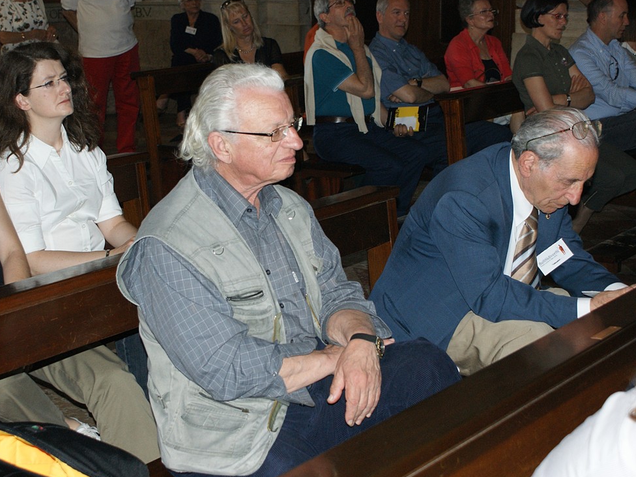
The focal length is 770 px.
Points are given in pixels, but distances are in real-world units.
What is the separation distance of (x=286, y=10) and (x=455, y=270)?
6.93 metres

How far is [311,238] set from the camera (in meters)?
1.98

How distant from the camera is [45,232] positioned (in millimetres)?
2619

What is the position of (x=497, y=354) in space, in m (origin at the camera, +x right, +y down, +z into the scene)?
(0.53, 0.34, 2.26)

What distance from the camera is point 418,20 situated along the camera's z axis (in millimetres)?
7679

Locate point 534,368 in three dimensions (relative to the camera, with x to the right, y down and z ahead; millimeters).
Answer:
(401, 241, 1429)

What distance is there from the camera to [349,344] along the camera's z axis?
1.80m

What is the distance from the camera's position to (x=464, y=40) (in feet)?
16.7

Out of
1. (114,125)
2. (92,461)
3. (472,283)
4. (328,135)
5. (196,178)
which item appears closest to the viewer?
(92,461)

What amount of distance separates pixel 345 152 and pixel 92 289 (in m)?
2.55

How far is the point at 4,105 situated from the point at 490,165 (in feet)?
5.32

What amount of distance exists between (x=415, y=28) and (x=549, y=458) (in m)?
7.06

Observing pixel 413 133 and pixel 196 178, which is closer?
pixel 196 178

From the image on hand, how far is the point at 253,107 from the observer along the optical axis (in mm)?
1829

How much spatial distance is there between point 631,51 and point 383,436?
14.8 ft

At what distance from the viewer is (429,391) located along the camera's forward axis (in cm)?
187

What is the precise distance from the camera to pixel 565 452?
1097 millimetres

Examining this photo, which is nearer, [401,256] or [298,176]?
[401,256]

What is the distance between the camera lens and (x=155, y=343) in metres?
1.71

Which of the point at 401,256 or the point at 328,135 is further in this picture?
the point at 328,135

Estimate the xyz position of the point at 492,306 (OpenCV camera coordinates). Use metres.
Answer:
(0.49, 0.19, 2.18)

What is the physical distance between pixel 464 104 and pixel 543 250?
186 cm

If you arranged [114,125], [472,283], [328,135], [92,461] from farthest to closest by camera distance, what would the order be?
1. [114,125]
2. [328,135]
3. [472,283]
4. [92,461]
